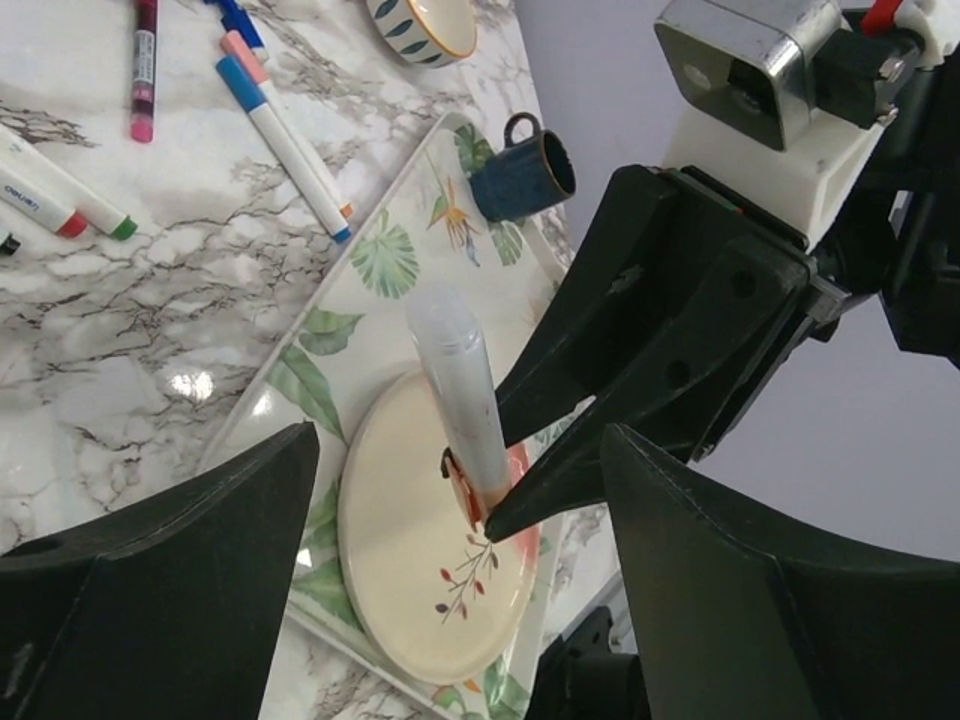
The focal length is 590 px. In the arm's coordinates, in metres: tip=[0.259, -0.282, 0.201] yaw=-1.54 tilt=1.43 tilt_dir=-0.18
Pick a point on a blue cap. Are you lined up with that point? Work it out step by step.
Blue cap: at (231, 68)
Where the gripper would land, going straight down: (115, 518)
Error right in the picture ≈ -0.007 m, ignoring height (the point only appears right of the landing spot because of the viewpoint)
Error up in the picture ≈ 0.254 m
Picture right, in the arm's axes = (cos(yaw), sin(yaw)) = (cos(-1.54), sin(-1.54)) = (0.031, -1.000)
Picture up, in the arm's axes = (-sin(yaw), cos(yaw)) = (1.000, 0.031)
Move = error right × picture right + error up × picture up = -0.007 × (0.031, -1.000) + 0.254 × (1.000, 0.031) = (0.254, 0.015) m
New position = tip + move = (0.259, -0.282) + (0.254, 0.015) = (0.513, -0.267) m
Length of the move = √(0.254² + 0.015²) = 0.254 m
Lined up (within 0.02 m)? 0.254 ≥ 0.02, so no
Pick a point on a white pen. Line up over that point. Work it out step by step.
White pen: at (65, 188)
Where the gripper would land, going straight down: (115, 518)
Error right in the picture ≈ -0.059 m
Error up in the picture ≈ 0.127 m
Picture right, in the arm's axes = (cos(yaw), sin(yaw)) = (cos(-1.54), sin(-1.54)) = (0.031, -1.000)
Picture up, in the arm's axes = (-sin(yaw), cos(yaw)) = (1.000, 0.031)
Move = error right × picture right + error up × picture up = -0.059 × (0.031, -1.000) + 0.127 × (1.000, 0.031) = (0.125, 0.063) m
New position = tip + move = (0.259, -0.282) + (0.125, 0.063) = (0.384, -0.219) m
Length of the move = √(0.125² + 0.063²) = 0.140 m
Lined up to begin with (within 0.02 m)? 0.140 ≥ 0.02, so no
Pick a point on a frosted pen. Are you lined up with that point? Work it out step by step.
Frosted pen: at (447, 336)
Where the gripper would land, going straight down: (115, 518)
Error right in the picture ≈ -0.012 m, ignoring height (the point only appears right of the landing spot because of the viewpoint)
Error up in the picture ≈ 0.022 m
Picture right, in the arm's axes = (cos(yaw), sin(yaw)) = (cos(-1.54), sin(-1.54)) = (0.031, -1.000)
Picture up, in the arm's axes = (-sin(yaw), cos(yaw)) = (1.000, 0.031)
Move = error right × picture right + error up × picture up = -0.012 × (0.031, -1.000) + 0.022 × (1.000, 0.031) = (0.022, 0.013) m
New position = tip + move = (0.259, -0.282) + (0.022, 0.013) = (0.281, -0.269) m
Length of the move = √(0.022² + 0.013²) = 0.026 m
Lined up (within 0.02 m)? 0.026 ≥ 0.02, so no
